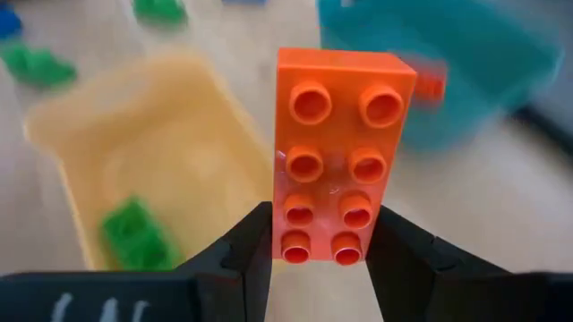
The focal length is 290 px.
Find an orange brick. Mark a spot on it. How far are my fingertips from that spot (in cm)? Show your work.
Where the fingertips would meet: pixel (315, 211), depth ~ 10.9 cm
Orange brick: pixel (343, 160), depth ~ 7.4 cm
Forward = object depth - fingertip depth = 7.4 - 10.9 = -3.5 cm
Right of the fingertips ~ 0.4 cm
Down from the fingertips ~ -1.9 cm
Straight-line distance = sqrt(forward**2 + right**2 + down**2) = sqrt((-3.5)**2 + 0.4**2 + (-1.9)**2) = 4.0 cm
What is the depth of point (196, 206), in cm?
25.8
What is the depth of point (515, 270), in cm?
23.2
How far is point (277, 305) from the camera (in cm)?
22.1
